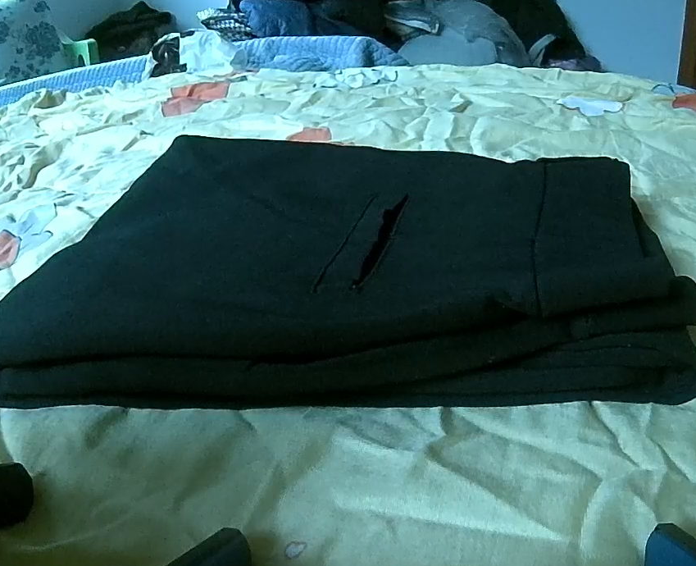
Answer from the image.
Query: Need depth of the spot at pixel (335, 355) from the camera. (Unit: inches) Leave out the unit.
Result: 7.0
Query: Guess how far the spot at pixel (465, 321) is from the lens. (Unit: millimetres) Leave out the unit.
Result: 174
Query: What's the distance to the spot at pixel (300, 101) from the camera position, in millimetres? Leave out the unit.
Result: 604
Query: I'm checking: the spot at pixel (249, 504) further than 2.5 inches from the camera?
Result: Yep.
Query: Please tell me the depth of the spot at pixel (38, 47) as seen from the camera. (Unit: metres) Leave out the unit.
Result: 2.148
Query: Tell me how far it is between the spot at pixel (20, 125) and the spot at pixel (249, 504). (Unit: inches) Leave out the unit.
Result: 29.8
